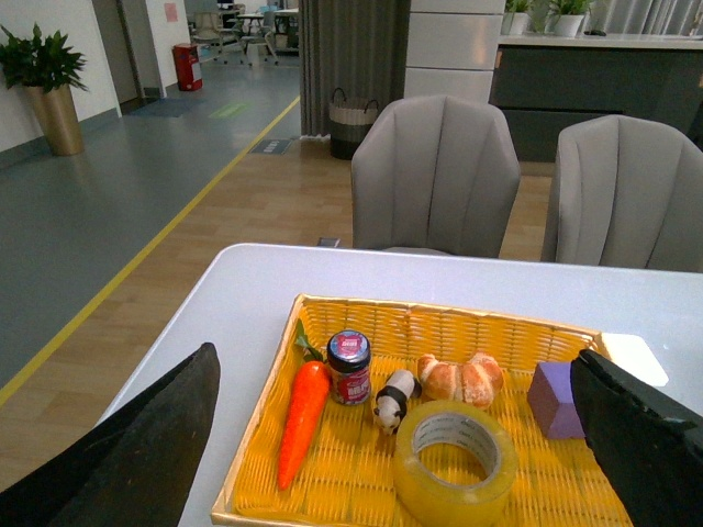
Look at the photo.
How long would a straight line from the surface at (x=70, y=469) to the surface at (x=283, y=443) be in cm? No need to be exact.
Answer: 41
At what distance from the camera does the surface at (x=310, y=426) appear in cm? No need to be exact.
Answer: 46
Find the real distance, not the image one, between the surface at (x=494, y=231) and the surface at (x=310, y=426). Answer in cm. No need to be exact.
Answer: 74
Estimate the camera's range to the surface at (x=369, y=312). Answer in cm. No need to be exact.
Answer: 57
